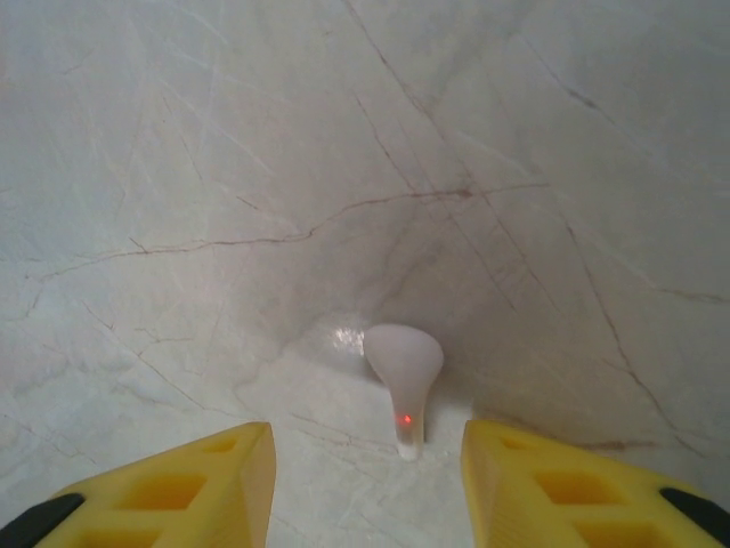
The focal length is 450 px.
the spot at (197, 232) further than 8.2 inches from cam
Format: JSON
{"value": false}
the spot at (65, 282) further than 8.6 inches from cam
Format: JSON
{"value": false}
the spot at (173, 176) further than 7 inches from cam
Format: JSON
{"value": false}
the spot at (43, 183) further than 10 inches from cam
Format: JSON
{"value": false}
